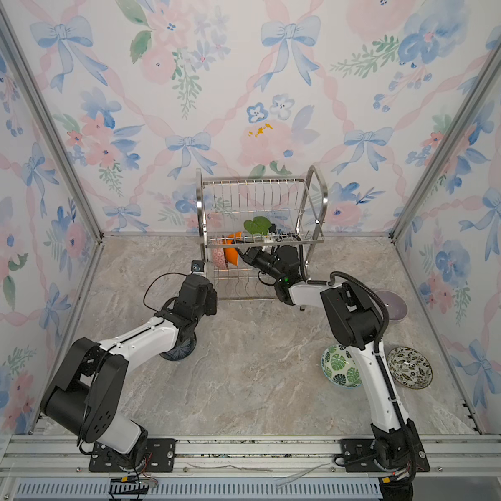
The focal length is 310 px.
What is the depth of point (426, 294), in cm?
108.8
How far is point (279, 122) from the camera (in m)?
0.936
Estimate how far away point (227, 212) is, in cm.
119.7
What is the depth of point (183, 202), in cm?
115.6
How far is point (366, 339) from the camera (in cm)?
65.4
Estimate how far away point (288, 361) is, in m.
0.909
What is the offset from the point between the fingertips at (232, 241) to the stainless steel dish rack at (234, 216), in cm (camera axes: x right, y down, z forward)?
1.0, -11.2, 21.1
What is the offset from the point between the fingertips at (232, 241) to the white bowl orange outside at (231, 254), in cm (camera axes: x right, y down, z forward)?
-0.3, 4.1, -0.1
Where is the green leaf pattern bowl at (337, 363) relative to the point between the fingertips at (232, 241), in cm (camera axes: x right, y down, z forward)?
30.1, 36.0, -10.0
